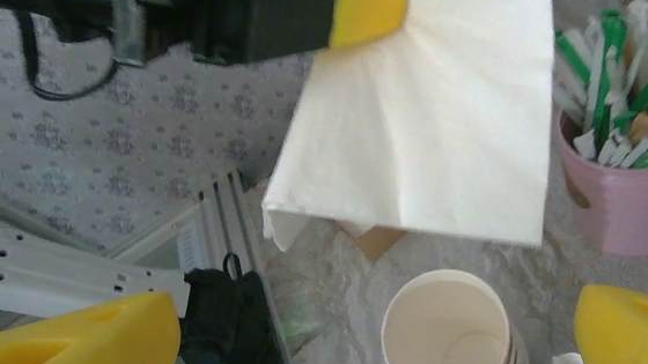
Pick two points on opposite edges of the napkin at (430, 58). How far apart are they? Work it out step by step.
True size ≈ 9.5 cm
Endpoints: (317, 54), (552, 63)
Apparent size = √((552 − 317)² + (63 − 54)²) = 235 px
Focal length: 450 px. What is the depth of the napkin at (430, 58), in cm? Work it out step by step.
Distance = focal length × true size ÷ apparent size = 450 × 9.5 ÷ 235 = 18.2 cm
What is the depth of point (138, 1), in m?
0.145
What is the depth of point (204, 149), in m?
0.729
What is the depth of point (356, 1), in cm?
17.5
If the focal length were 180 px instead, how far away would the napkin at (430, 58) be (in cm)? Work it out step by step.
Distance = focal length × true size ÷ apparent size = 180 × 9.5 ÷ 235 = 7.3 cm
